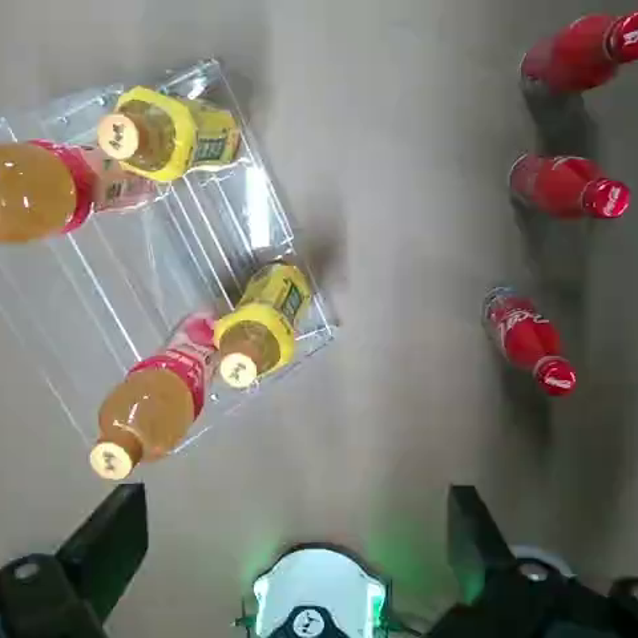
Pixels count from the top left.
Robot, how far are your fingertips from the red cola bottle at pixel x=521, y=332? I'd put it at 36.4 cm.
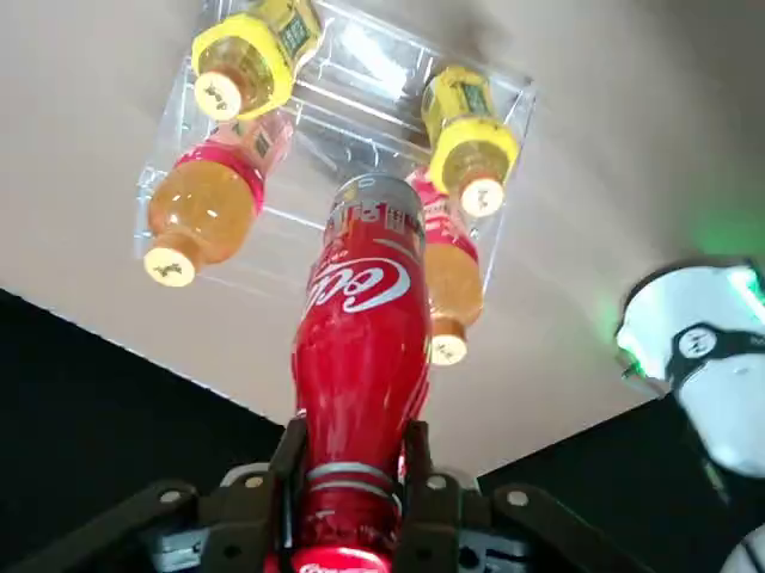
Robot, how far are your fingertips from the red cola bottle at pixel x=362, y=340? I'd put it at 3.8 cm.
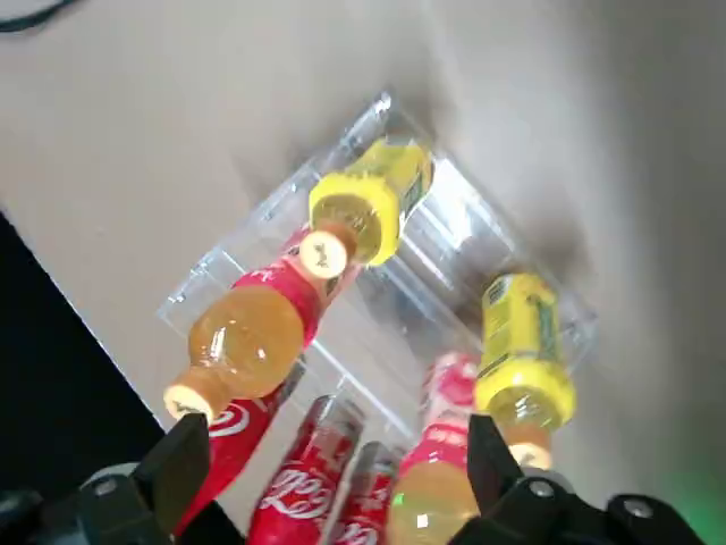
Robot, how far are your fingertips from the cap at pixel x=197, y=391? I'd put it at 9.9 cm.
